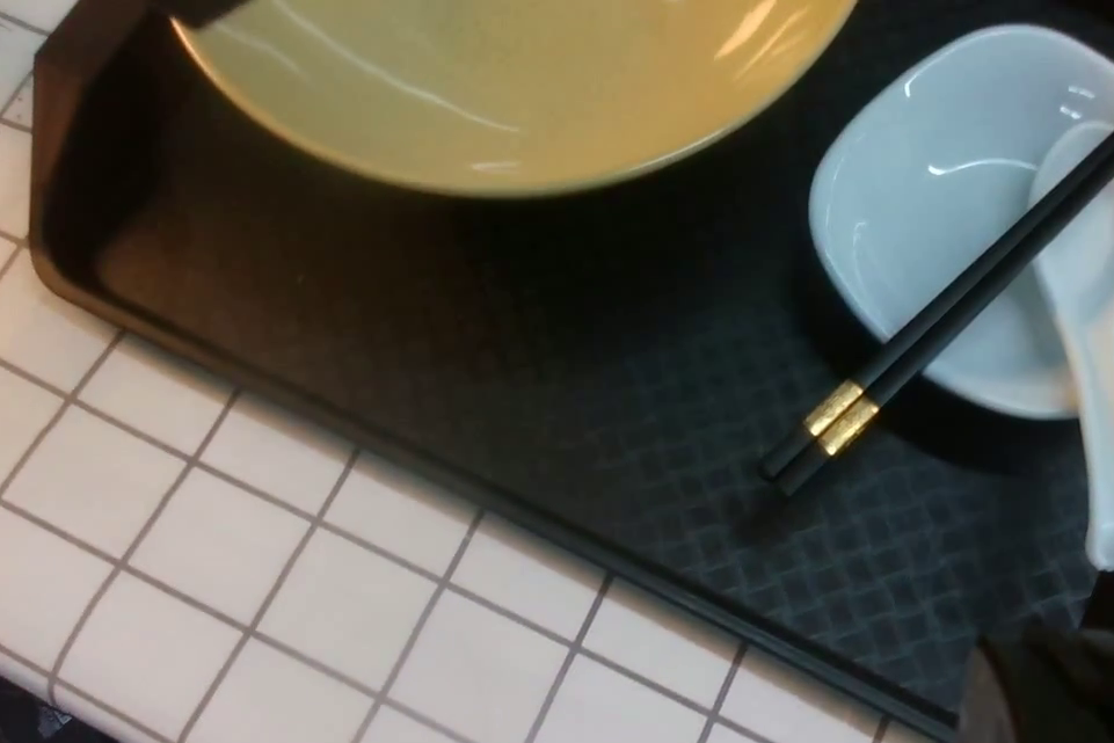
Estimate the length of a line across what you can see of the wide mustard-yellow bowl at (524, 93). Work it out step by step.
Actual size ~ 16.3 cm
Edges: (227, 99), (776, 99)
Size in pixels = 776 - 227 = 549 px
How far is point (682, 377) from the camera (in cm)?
35.8
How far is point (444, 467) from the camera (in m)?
0.348
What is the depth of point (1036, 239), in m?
0.333
